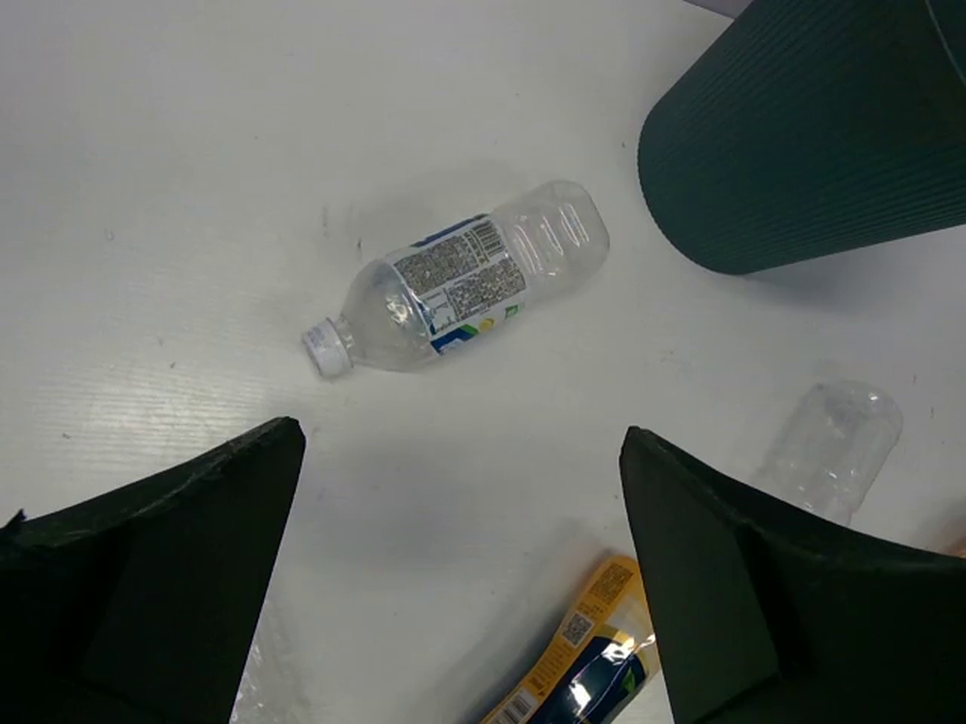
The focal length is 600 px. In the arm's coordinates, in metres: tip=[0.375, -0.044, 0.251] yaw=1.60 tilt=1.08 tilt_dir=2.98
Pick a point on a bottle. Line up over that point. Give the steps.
Bottle: at (427, 297)
Going straight down, the gripper lands at: (346, 453)
Error right in the picture ≈ 0.032 m
Error up in the picture ≈ 0.083 m
Picture right, in the arm's axes = (cos(yaw), sin(yaw)) = (cos(1.60), sin(1.60)) = (-0.029, 1.000)
Picture up, in the arm's axes = (-sin(yaw), cos(yaw)) = (-1.000, -0.029)
Move = error right * picture right + error up * picture up = 0.032 * (-0.029, 1.000) + 0.083 * (-1.000, -0.029) = (-0.084, 0.030) m
Target = tip + move = (0.375, -0.044) + (-0.084, 0.030) = (0.291, -0.014) m
Distance to move = sqrt((-0.084)^2 + 0.030^2) = 0.089 m
Lined up to begin with (within 0.02 m)? 0.089 >= 0.02, so no
